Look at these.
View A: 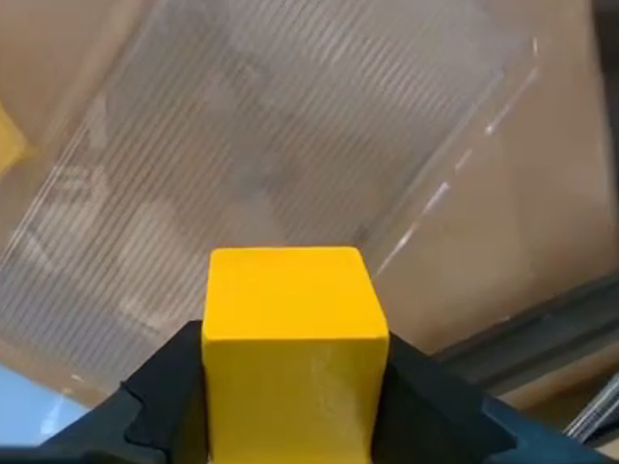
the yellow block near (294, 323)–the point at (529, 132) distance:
6.8 inches
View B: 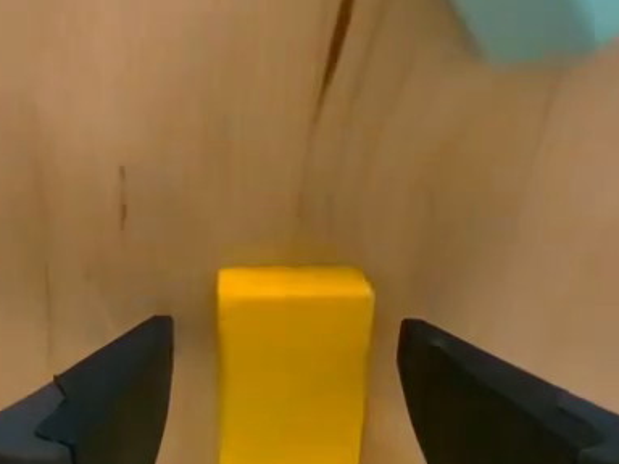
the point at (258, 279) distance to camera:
4.0 inches
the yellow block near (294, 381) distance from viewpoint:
3.9 inches
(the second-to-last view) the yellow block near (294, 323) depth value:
3.4 inches
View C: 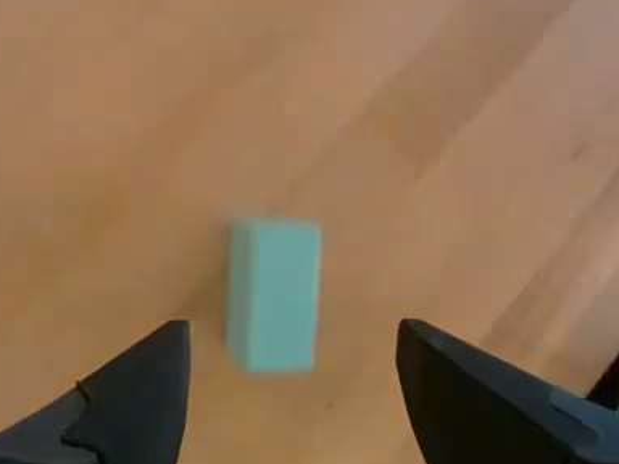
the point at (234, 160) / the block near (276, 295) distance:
2.5 inches
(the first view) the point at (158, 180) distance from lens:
7.1 inches
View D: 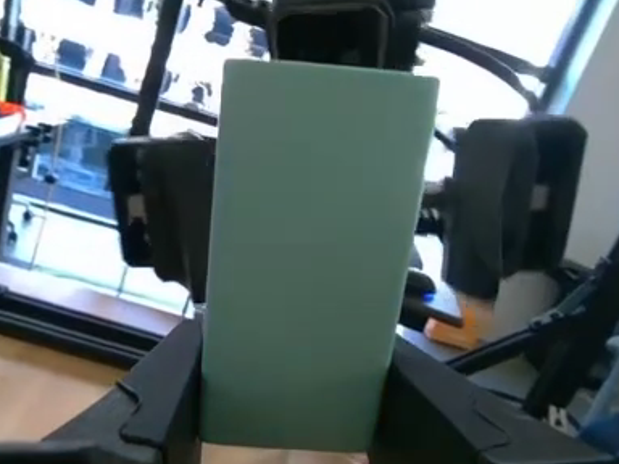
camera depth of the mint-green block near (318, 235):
3.1 inches
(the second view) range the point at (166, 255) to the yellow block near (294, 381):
1.4 inches
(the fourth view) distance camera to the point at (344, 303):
3.3 inches
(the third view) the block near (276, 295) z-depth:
8.7 inches
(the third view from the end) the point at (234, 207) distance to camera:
4.0 inches
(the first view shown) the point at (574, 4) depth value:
8.4 inches
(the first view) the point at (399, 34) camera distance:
7.7 inches
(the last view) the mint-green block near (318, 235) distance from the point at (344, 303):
0.5 inches
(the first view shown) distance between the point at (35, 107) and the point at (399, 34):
5.0 inches
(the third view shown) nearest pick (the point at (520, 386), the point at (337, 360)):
the point at (520, 386)
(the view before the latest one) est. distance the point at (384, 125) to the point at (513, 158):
3.6 inches
